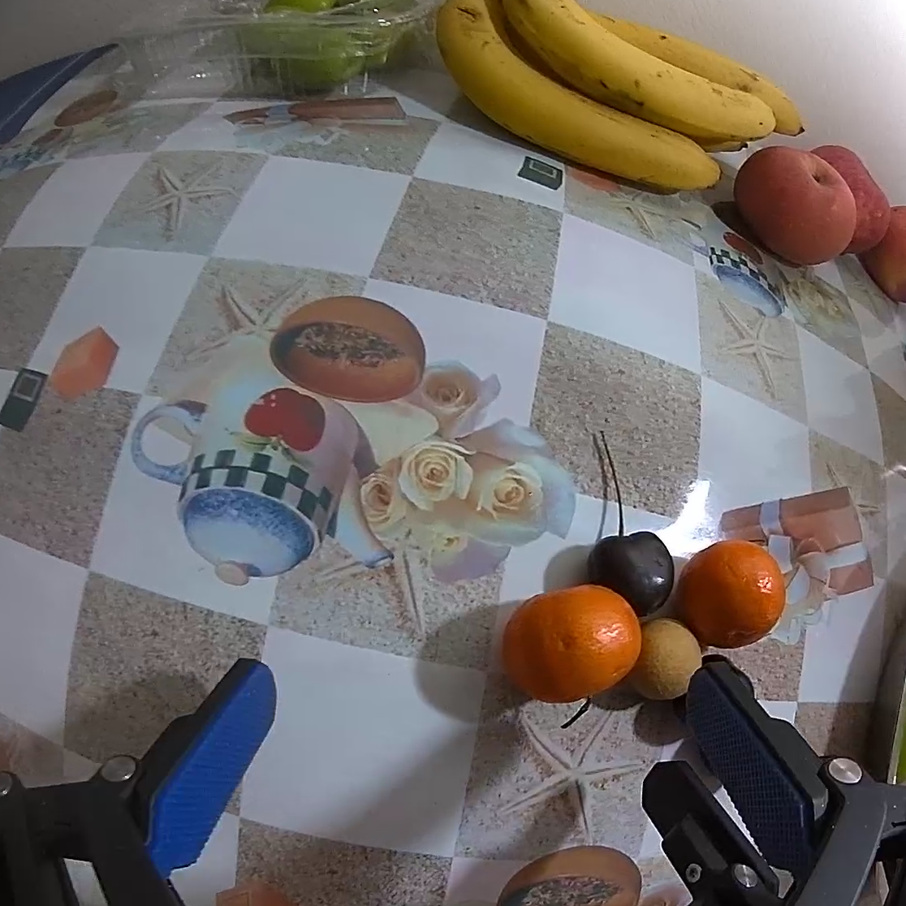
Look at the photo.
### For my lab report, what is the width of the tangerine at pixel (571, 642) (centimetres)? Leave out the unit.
3.7

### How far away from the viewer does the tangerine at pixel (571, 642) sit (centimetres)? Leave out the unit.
11.8

